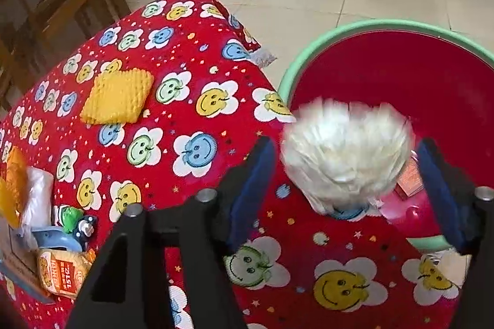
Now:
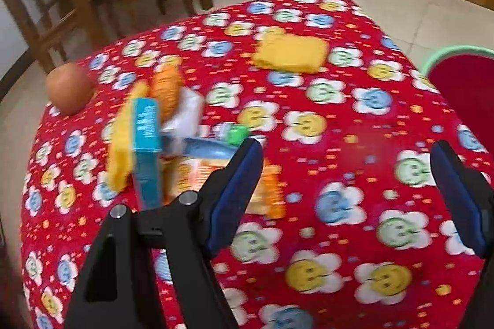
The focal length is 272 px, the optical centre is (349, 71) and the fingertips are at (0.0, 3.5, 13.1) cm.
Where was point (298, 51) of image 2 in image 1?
[119, 95]
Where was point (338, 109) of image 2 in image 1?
[152, 173]
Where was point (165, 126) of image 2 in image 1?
[23, 217]
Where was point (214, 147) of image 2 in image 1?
[61, 234]
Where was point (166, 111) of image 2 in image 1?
[17, 203]
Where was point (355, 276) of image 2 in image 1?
out of view
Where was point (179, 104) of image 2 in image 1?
[28, 190]
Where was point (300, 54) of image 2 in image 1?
[120, 99]
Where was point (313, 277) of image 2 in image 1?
out of view
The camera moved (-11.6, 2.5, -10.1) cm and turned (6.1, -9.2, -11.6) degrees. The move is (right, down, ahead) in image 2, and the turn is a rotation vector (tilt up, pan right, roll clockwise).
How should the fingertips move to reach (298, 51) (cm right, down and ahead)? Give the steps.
Match in image 1: (119, 95)
Lens distortion: too large to triangulate
Depth ≈ 30.1 cm
Right of the camera = (x - centre x) × depth / focal length = (298 - 349) × 30.1 / 272 = -5.6 cm
Down from the camera = (y - centre y) × depth / focal length = (51 - 71) × 30.1 / 272 = -2.2 cm
From the fingertips = (right, down, depth) - fingertips = (-5.6, -2.2, 30.1) - (0.0, 3.5, 13.1) = (-5.6, -5.7, 17.0) cm
Is that point where the fingertips would close? no
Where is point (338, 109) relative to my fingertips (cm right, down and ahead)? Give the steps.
Match in image 1: (152, 173)
Lens distortion: too large to triangulate
Depth ≈ 26.0 cm
Right of the camera = (x - centre x) × depth / focal length = (338 - 349) × 26.0 / 272 = -1.1 cm
Down from the camera = (y - centre y) × depth / focal length = (109 - 71) × 26.0 / 272 = 3.6 cm
From the fingertips = (right, down, depth) - fingertips = (-1.1, 3.6, 26.0) - (0.0, 3.5, 13.1) = (-1.1, 0.1, 12.9) cm
Is that point where the fingertips would close? no
